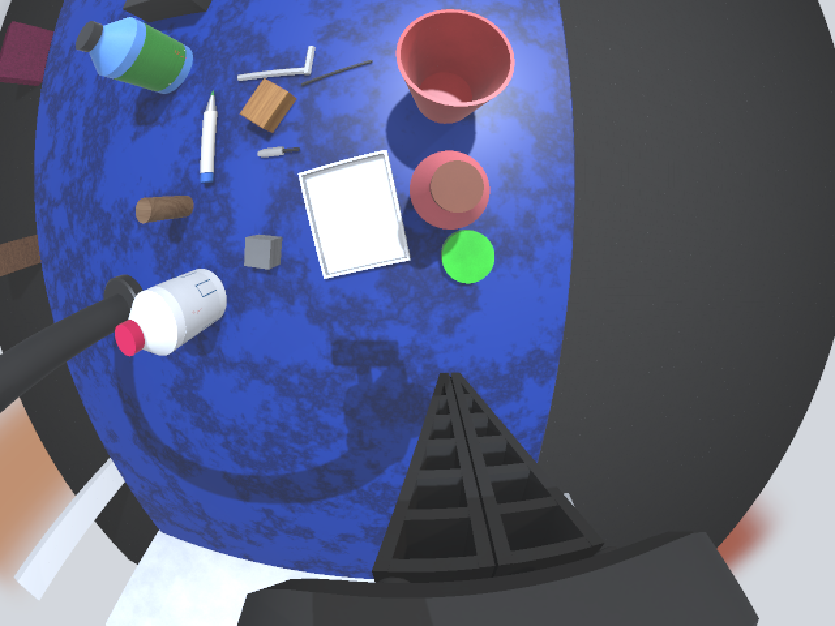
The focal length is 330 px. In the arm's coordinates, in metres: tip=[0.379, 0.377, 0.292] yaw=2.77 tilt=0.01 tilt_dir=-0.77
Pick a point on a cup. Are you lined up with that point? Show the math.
Cup: pixel (453, 63)
Going straight down, the gripper lands at: (430, 276)
Gap right in the picture ≈ 0.024 m
Gap up in the picture ≈ 0.211 m
Picture right, in the arm's axes = (cos(yaw), sin(yaw)) = (cos(2.77), sin(2.77)) = (-0.932, 0.363)
Picture up, in the arm's axes = (-sin(yaw), cos(yaw)) = (-0.363, -0.932)
Move = gap right × picture right + gap up × picture up = 0.024 × (-0.932, 0.363) + 0.211 × (-0.363, -0.932) = (-0.099, -0.188) m
New position = tip + move = (0.379, 0.377) + (-0.099, -0.188) = (0.280, 0.189) m
Length of the move = √((-0.099)² + (-0.188)²) = 0.212 m
Lined up (within 0.02 m)? 0.212 ≥ 0.02, so no
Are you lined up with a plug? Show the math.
Plug: pixel (275, 151)
Going straight down, the gripper lands at: (430, 276)
Gap right in the picture ≈ -0.151 m
Gap up in the picture ≈ 0.137 m
Picture right, in the arm's axes = (cos(yaw), sin(yaw)) = (cos(2.77), sin(2.77)) = (-0.932, 0.363)
Picture up, in the arm's axes = (-sin(yaw), cos(yaw)) = (-0.363, -0.932)
Move = gap right × picture right + gap up × picture up = -0.151 × (-0.932, 0.363) + 0.137 × (-0.363, -0.932) = (0.091, -0.182) m
New position = tip + move = (0.379, 0.377) + (0.091, -0.182) = (0.470, 0.195) m
Length of the move = √(0.091² + (-0.182)²) = 0.203 m
Lined up (within 0.02 m)? 0.203 ≥ 0.02, so no
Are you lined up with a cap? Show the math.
Cap: pixel (467, 256)
Going straight down, the gripper lands at: (430, 276)
Gap right in the picture ≈ 0.035 m
Gap up in the picture ≈ 0.023 m
Picture right, in the arm's axes = (cos(yaw), sin(yaw)) = (cos(2.77), sin(2.77)) = (-0.932, 0.363)
Picture up, in the arm's axes = (-sin(yaw), cos(yaw)) = (-0.363, -0.932)
Move = gap right × picture right + gap up × picture up = 0.035 × (-0.932, 0.363) + 0.023 × (-0.363, -0.932) = (-0.041, -0.009) m
New position = tip + move = (0.379, 0.377) + (-0.041, -0.009) = (0.338, 0.368) m
Length of the move = √((-0.041)² + (-0.009)²) = 0.042 m
Lined up (within 0.02 m)? 0.042 ≥ 0.02, so no
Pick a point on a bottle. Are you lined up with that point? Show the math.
Bottle: pixel (449, 189)
Going straight down, the gripper lands at: (430, 276)
Gap right in the picture ≈ 0.006 m
Gap up in the picture ≈ 0.081 m
Picture right, in the arm's axes = (cos(yaw), sin(yaw)) = (cos(2.77), sin(2.77)) = (-0.932, 0.363)
Picture up, in the arm's axes = (-sin(yaw), cos(yaw)) = (-0.363, -0.932)
Move = gap right × picture right + gap up × picture up = 0.006 × (-0.932, 0.363) + 0.081 × (-0.363, -0.932) = (-0.035, -0.073) m
New position = tip + move = (0.379, 0.377) + (-0.035, -0.073) = (0.344, 0.304) m
Length of the move = √((-0.035)² + (-0.073)²) = 0.081 m
Lined up (within 0.02 m)? 0.081 ≥ 0.02, so no
